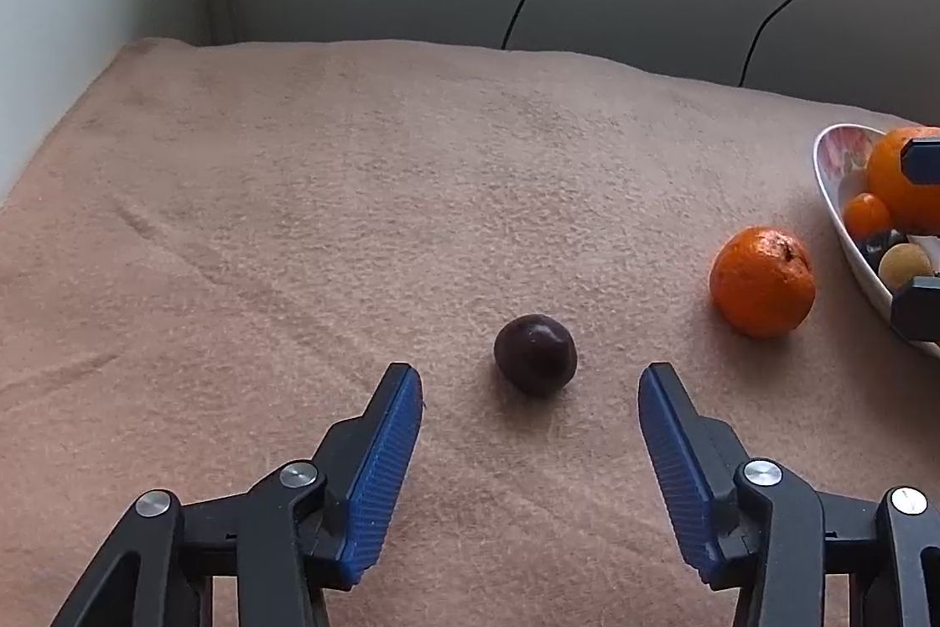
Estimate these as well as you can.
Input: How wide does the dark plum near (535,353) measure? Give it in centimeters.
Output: 2.5 cm
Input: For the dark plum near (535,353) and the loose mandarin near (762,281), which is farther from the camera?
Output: the loose mandarin
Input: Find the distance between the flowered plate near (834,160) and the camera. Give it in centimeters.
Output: 23.6 cm
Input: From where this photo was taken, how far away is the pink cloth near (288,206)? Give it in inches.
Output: 6.9 in
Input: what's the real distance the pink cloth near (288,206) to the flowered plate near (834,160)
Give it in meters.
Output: 0.259 m
